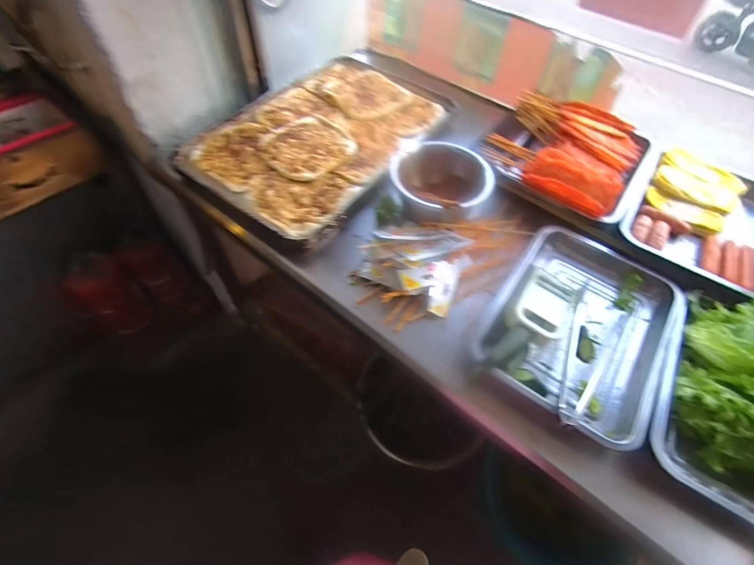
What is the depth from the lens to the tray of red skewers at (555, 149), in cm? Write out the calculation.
Opposite edges: (481, 143), (623, 214)
True span parallel to the image plane ≈ 34.7 cm
Span in pixels = √((623 - 481)² + (214 - 143)²) = 159 px
Focal length ≈ 370 px
Depth = focal length · true span / span in pixels = 370 · 34.7 / 159 = 80.7 cm
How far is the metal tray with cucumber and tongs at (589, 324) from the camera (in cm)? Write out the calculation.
Opposite edges: (482, 314), (654, 405)
True span parallel to the image plane ≈ 32.9 cm
Span in pixels = √((654 - 482)² + (405 - 314)²) = 195 px
Depth = focal length · true span / span in pixels = 370 · 32.9 / 195 = 62.4 cm
